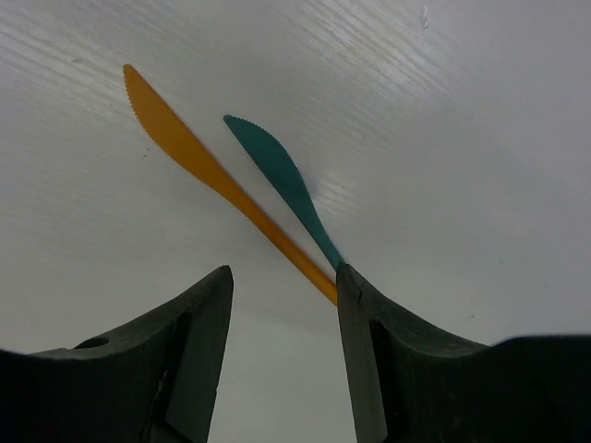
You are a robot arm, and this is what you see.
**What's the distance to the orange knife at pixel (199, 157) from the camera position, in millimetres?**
157 millimetres

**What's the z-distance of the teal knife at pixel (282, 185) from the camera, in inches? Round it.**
7 inches

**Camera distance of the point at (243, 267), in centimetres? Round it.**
19 centimetres

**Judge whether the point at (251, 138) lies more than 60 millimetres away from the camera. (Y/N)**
Y

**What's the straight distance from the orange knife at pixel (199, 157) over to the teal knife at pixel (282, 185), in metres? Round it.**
0.04 metres

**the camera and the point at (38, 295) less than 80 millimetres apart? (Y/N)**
N

